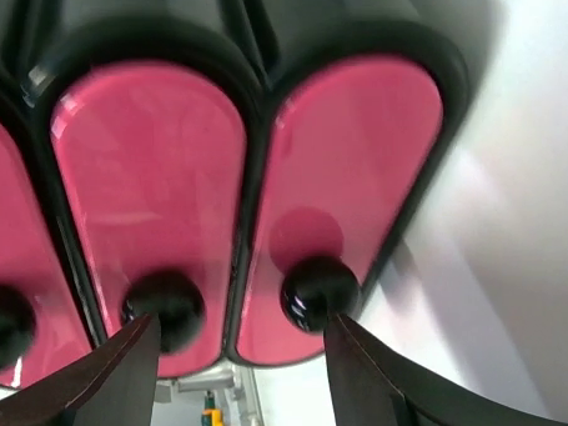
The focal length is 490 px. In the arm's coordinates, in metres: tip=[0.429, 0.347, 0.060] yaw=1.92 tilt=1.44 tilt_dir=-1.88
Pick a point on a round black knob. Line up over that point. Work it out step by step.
Round black knob: pixel (317, 292)
Spot straight below the gripper: (450, 309)
Offset right in the picture ~ -0.008 m
Offset up in the picture ~ 0.006 m
Picture right, in the arm's axes = (cos(yaw), sin(yaw)) = (cos(1.92), sin(1.92)) = (-0.342, 0.940)
Picture up, in the arm's axes = (-sin(yaw), cos(yaw)) = (-0.940, -0.342)
Move = offset right * picture right + offset up * picture up = -0.008 * (-0.342, 0.940) + 0.006 * (-0.940, -0.342) = (-0.003, -0.010) m
New position = tip + move = (0.429, 0.347) + (-0.003, -0.010) = (0.426, 0.337) m
Length of the move = sqrt((-0.003)**2 + (-0.010)**2) = 0.010 m
Lined up before the move (within 0.02 m)? 0.010 < 0.02, so yes
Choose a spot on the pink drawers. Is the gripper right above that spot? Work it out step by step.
Pink drawers: pixel (149, 158)
Spot straight below the gripper: (450, 309)
Offset right in the picture ~ 0.007 m, after correcting for the viewing angle (in raw pixels, the point is left of the landing spot)
Offset up in the picture ~ 0.049 m
Picture right, in the arm's axes = (cos(yaw), sin(yaw)) = (cos(1.92), sin(1.92)) = (-0.342, 0.940)
Picture up, in the arm's axes = (-sin(yaw), cos(yaw)) = (-0.940, -0.342)
Move = offset right * picture right + offset up * picture up = 0.007 * (-0.342, 0.940) + 0.049 * (-0.940, -0.342) = (-0.048, -0.010) m
New position = tip + move = (0.429, 0.347) + (-0.048, -0.010) = (0.381, 0.337) m
Length of the move = sqrt((-0.048)**2 + (-0.010)**2) = 0.049 m
Lined up (within 0.02 m)? 0.049 >= 0.02, so no
